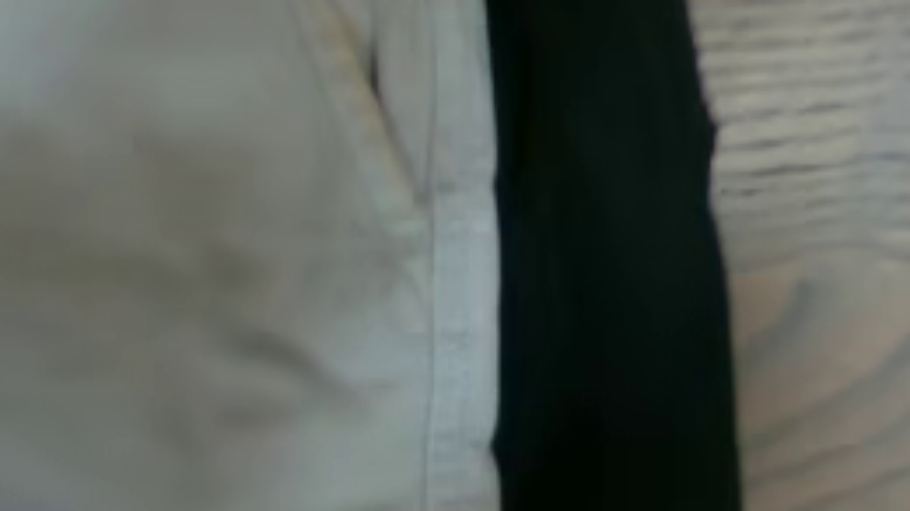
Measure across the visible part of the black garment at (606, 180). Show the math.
Real size ~ 3.9 cm
Edges: (499, 187), (708, 174)
Apparent size = sqrt((708 - 499)**2 + (187 - 174)**2) = 209 px
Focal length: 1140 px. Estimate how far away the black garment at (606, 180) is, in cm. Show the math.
Distance = focal length * real size / apparent size = 1140 * 3.9 / 209 = 21.3 cm
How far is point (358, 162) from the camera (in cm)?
18.4
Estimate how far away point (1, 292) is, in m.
0.17
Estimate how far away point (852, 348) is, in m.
0.21
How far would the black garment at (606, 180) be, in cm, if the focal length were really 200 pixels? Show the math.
Distance = focal length * real size / apparent size = 200 * 3.9 / 209 = 3.7 cm
